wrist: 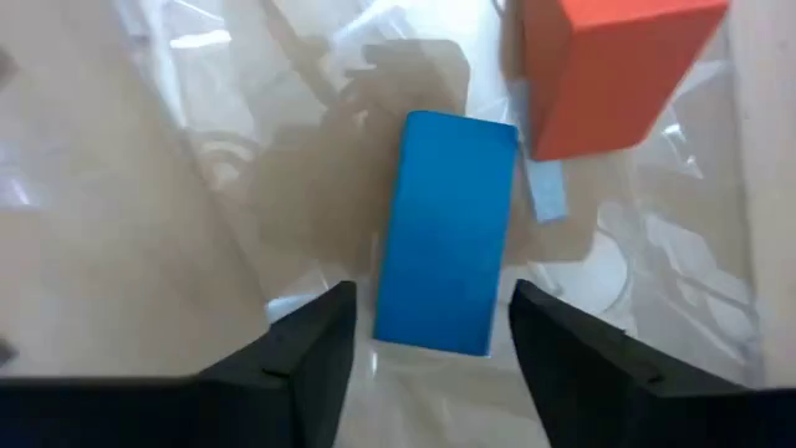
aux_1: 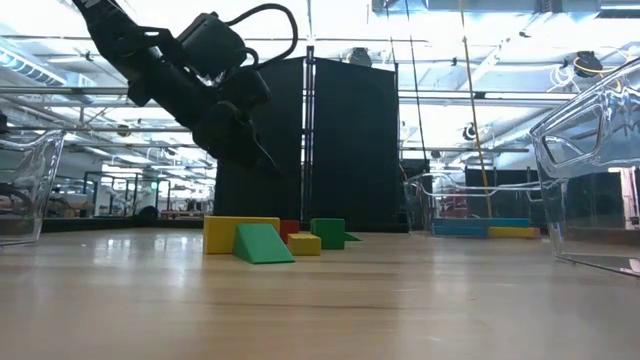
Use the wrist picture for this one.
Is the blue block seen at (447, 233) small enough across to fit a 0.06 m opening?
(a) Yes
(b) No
(a) Yes
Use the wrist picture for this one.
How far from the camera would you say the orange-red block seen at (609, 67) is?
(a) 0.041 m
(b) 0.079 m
(b) 0.079 m
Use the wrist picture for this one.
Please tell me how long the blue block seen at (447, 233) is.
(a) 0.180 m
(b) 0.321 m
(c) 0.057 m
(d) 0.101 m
(c) 0.057 m
